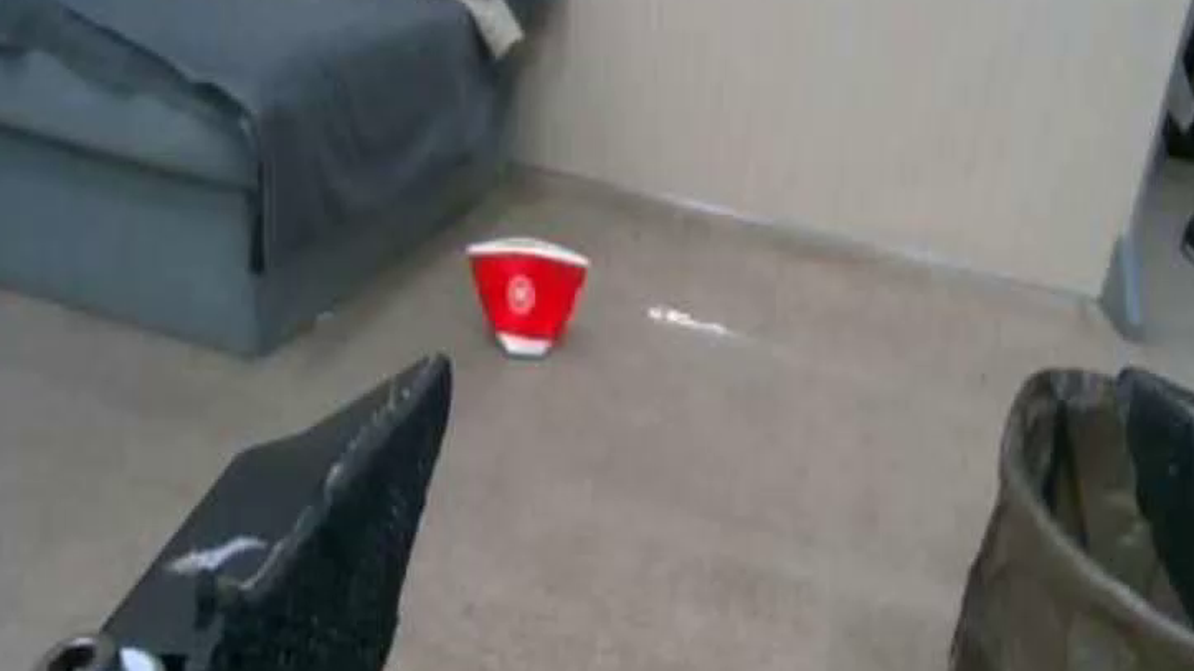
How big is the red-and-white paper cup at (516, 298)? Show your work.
Real size ≈ 12.2 cm
Edge pixels: (481, 298), (577, 298)
Apparent size = 577 − 481 = 96 px
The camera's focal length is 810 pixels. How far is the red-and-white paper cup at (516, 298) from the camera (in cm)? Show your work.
Depth = focal length × real size / apparent size = 810 × 12.2 / 96 = 102.9 cm
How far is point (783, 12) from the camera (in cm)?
145.0
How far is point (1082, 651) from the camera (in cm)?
46.0
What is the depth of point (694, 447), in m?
0.97
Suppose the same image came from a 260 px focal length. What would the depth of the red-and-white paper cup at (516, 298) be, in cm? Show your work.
Depth = focal length × real size / apparent size = 260 × 12.2 / 96 = 33.0 cm
